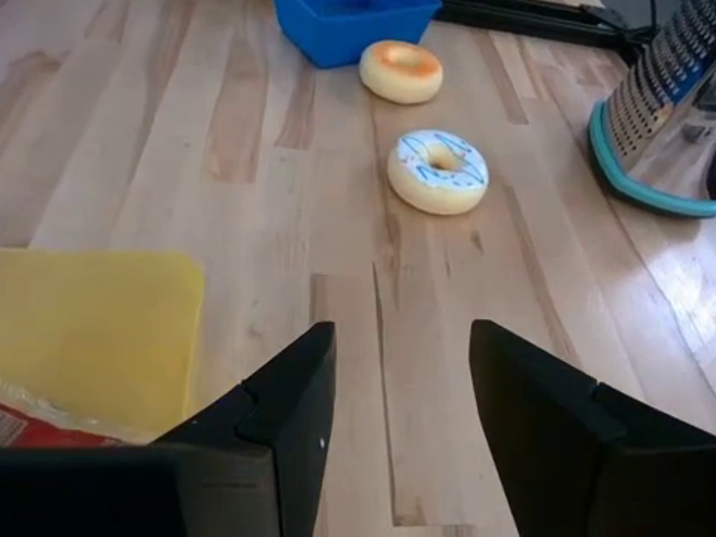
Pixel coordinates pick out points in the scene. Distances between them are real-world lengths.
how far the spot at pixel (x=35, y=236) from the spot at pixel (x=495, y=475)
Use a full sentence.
The distance of the spot at pixel (x=35, y=236) from the spot at pixel (x=495, y=475) is about 12.4 inches.
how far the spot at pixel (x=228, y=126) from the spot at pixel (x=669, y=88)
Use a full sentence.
The distance of the spot at pixel (x=228, y=126) from the spot at pixel (x=669, y=88) is about 14.3 inches.
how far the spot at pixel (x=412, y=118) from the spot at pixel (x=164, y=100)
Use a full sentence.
The distance of the spot at pixel (x=412, y=118) from the spot at pixel (x=164, y=100) is about 8.7 inches.
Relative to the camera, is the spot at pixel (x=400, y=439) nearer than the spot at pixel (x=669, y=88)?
Yep
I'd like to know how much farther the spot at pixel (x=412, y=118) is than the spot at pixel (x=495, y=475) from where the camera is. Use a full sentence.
From the viewpoint, the spot at pixel (x=412, y=118) is farther than the spot at pixel (x=495, y=475) by approximately 7.7 inches.
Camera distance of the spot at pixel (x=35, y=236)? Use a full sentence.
Along the camera's viewing axis, the spot at pixel (x=35, y=236) is 12.3 inches out.
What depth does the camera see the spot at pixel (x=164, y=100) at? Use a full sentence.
The estimated depth of the spot at pixel (x=164, y=100) from the camera is 16.4 inches.
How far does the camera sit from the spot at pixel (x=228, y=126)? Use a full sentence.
The distance from the camera to the spot at pixel (x=228, y=126) is 16.1 inches.
